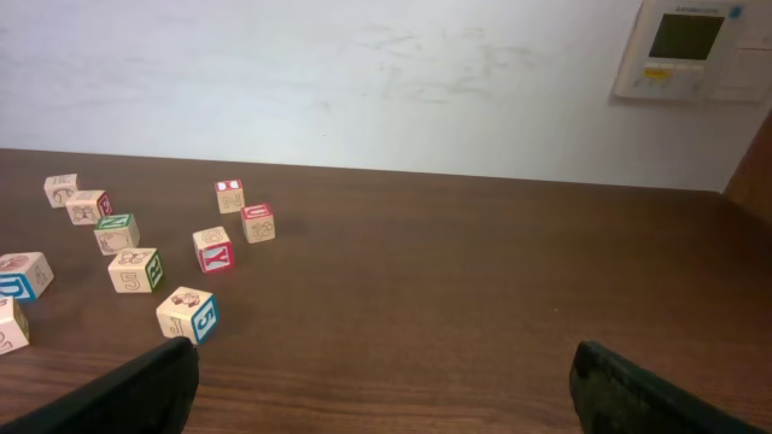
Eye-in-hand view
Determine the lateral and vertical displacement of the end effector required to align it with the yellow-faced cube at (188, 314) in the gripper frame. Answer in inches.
left: 5.8 in / down: 4.6 in
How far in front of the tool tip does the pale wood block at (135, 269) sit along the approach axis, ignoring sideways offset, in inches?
8.5 in
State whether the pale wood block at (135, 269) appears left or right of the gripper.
left
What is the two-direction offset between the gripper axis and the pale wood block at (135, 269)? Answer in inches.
left: 8.6 in / down: 4.5 in
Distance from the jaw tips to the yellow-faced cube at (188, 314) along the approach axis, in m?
0.163 m
